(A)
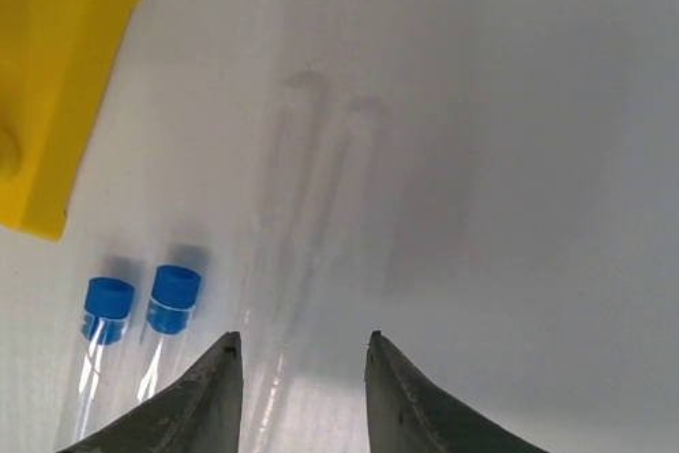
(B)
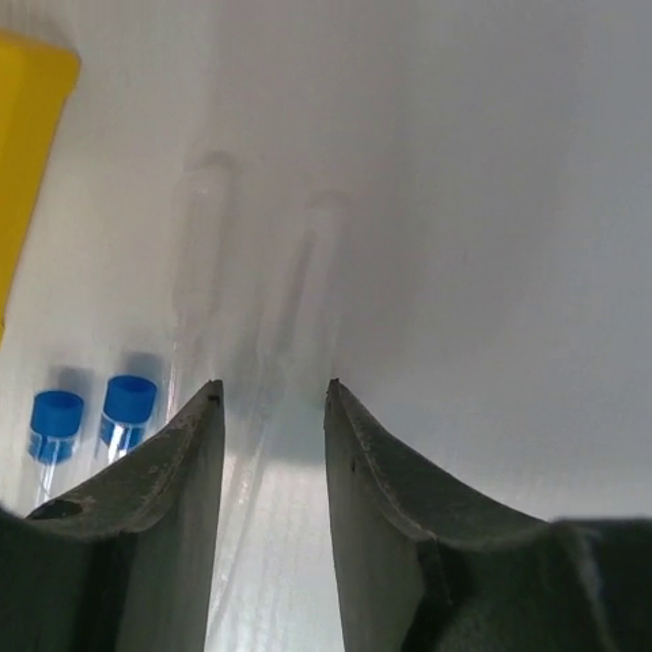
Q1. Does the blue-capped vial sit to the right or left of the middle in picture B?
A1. Left.

